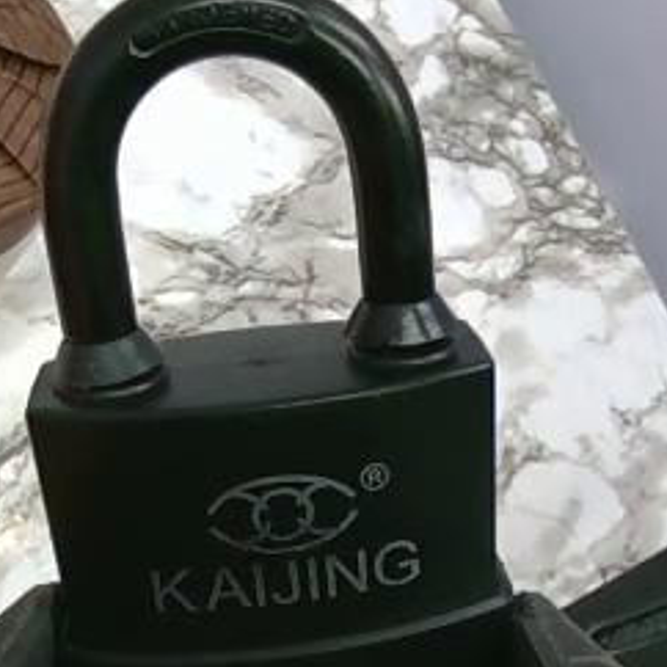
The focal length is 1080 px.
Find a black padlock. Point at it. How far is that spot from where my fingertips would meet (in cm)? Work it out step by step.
Where the fingertips would meet: pixel (297, 623), depth ≈ 14.9 cm
Black padlock: pixel (271, 494), depth ≈ 11.7 cm
Forward = object depth - fingertip depth = 11.7 - 14.9 = -3.2 cm
Right of the fingertips ≈ -0.1 cm
Down from the fingertips ≈ -1.8 cm
Total distance = sqrt(forward^2 + right^2 + down^2) = sqrt((-3.2)^2 + (-0.1)^2 + (-1.8)^2) = 3.7 cm
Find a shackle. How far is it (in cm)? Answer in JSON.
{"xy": [221, 12], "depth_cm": 10.4}
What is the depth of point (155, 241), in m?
0.424
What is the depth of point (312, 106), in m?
0.497
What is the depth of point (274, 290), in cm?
45.2
